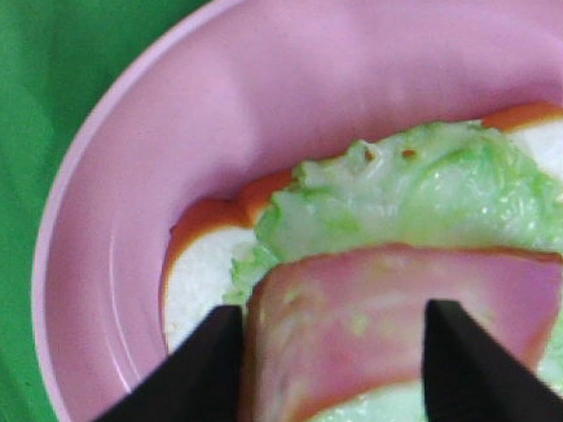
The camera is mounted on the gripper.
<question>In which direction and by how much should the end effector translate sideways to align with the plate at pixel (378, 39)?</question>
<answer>Right: 1.4 centimetres</answer>
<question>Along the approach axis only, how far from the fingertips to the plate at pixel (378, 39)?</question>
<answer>Approximately 7.9 centimetres</answer>
